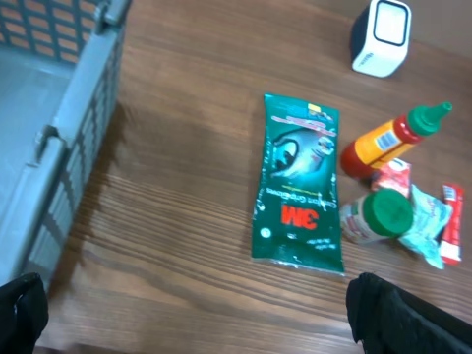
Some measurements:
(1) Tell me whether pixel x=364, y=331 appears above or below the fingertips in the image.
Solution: Below
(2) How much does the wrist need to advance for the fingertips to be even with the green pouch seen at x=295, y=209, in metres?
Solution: 0.341m
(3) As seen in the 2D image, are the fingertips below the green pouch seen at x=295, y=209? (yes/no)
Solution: Yes
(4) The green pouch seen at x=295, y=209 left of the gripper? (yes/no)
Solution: No
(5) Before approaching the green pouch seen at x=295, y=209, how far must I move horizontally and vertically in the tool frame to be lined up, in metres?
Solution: 0.141m to the right / 0.183m down
